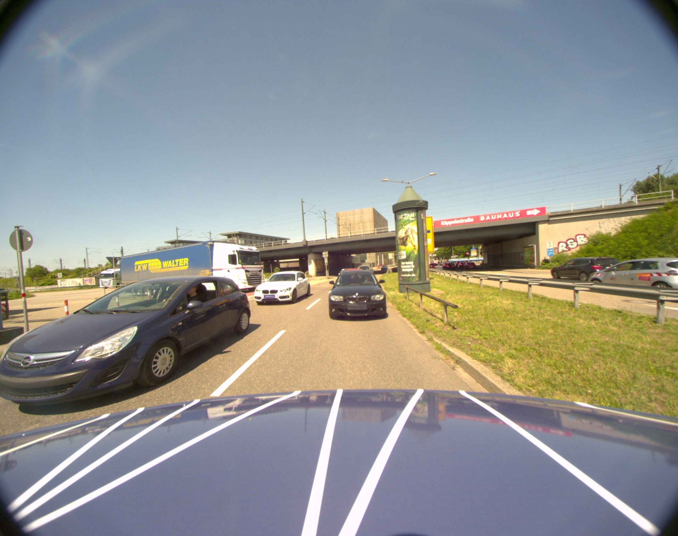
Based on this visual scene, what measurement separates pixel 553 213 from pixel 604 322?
32.2m

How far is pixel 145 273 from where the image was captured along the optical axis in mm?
22368

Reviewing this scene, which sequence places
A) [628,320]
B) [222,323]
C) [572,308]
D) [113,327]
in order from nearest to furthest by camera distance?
[113,327] → [222,323] → [628,320] → [572,308]

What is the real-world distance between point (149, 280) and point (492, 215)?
40401 mm

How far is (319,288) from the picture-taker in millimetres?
18917

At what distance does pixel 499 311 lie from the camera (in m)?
7.45

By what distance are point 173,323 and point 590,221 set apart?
133 ft

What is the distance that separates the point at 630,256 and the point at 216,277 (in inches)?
1418

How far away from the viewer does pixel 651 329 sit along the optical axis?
515 cm

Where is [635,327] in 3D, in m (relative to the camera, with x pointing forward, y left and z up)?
(5.32, -6.60, -1.27)

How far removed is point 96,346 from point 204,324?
5.01 ft

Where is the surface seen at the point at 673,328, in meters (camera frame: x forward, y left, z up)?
(5.07, -7.10, -1.22)

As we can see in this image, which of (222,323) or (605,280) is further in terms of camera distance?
(605,280)

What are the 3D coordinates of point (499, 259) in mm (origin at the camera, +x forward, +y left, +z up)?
(46812, -31332, 2169)

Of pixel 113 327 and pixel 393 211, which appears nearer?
pixel 113 327

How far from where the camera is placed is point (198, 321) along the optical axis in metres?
4.13

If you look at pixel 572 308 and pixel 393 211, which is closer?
pixel 572 308

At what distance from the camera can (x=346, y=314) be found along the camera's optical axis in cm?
622

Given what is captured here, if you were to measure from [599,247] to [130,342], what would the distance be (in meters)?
35.2

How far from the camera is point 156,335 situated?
3.31 meters

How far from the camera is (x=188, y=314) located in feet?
12.6

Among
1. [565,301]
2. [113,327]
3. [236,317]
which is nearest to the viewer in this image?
[113,327]

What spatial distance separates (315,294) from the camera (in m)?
15.2
